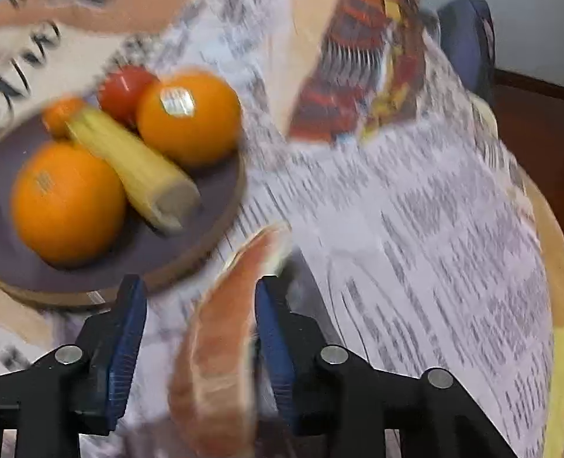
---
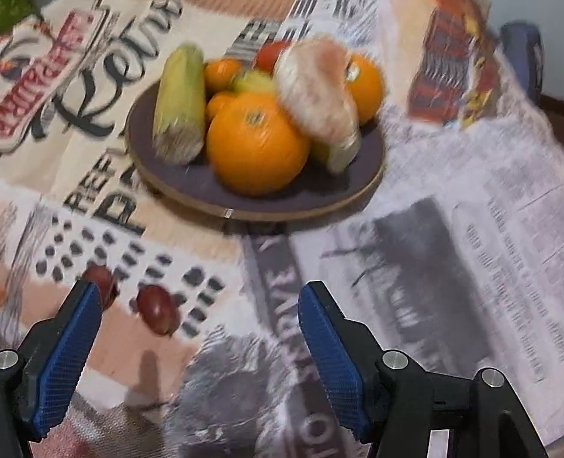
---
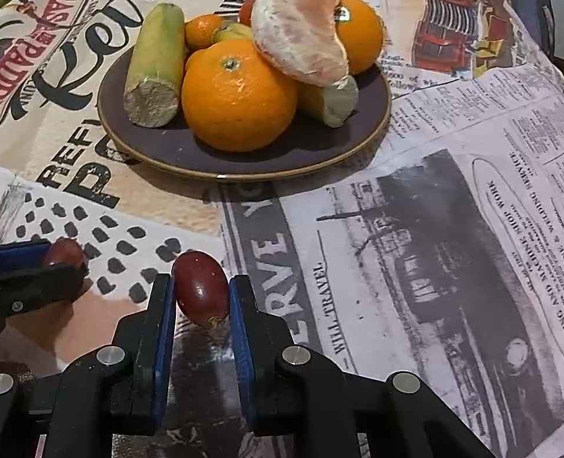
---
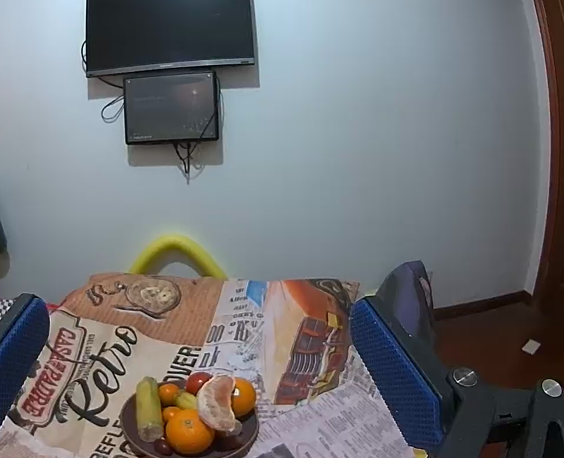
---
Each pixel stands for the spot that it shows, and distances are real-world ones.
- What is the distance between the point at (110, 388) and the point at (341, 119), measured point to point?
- 137.4 cm
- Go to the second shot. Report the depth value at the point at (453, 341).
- 18.6 cm
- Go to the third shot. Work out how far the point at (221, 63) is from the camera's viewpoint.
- 16.6 cm
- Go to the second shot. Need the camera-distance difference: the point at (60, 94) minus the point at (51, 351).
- 21.3 cm
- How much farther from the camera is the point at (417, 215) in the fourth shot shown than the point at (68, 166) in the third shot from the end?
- 145.7 cm
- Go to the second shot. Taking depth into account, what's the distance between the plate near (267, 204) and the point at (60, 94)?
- 24.0 cm
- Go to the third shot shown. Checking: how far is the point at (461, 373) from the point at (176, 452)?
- 12.4 cm
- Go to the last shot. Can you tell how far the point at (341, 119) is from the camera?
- 153.1 cm
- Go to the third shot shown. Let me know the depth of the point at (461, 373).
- 14.0 cm
